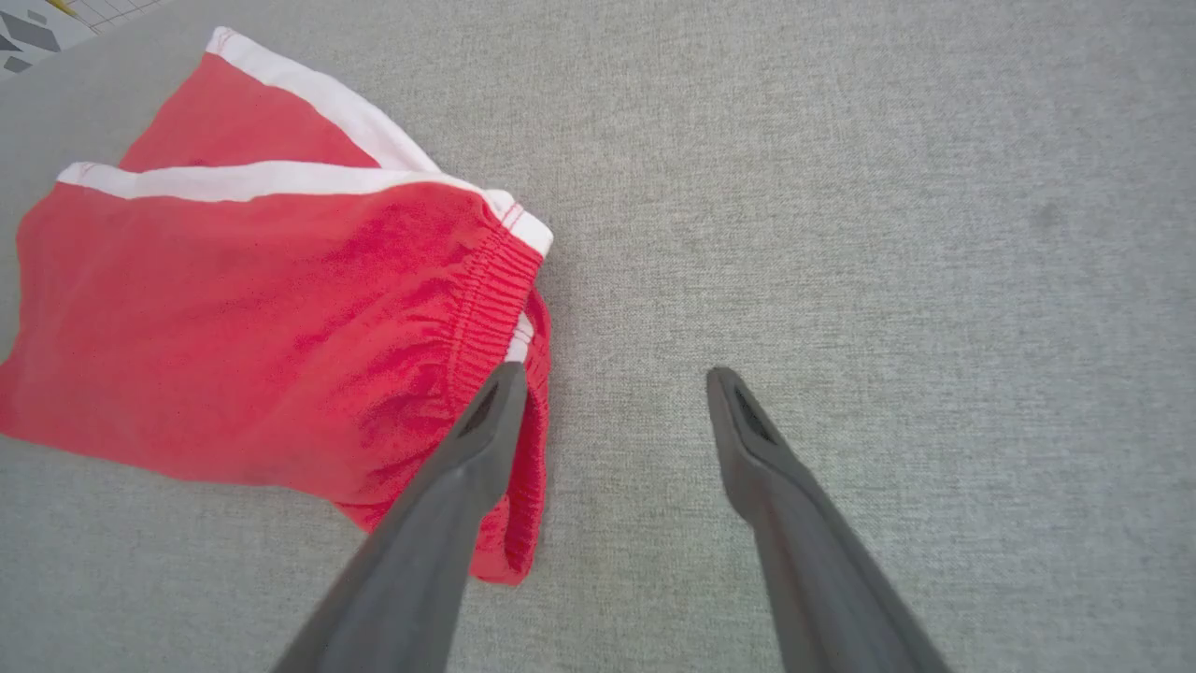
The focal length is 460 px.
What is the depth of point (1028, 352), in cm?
13.1
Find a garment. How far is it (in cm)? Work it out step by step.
Position in the image: (243, 326)
Endpoints: (248, 484), (365, 100)
Apparent span = √((365 − 248)² + (484 − 100)²) = 401 px
Physical span ≈ 16.3 cm
Distance from the camera = focal length × physical span ÷ apparent span = 460 × 16.3 ÷ 401 = 18.7 cm
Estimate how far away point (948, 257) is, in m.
0.140
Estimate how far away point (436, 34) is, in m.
0.220
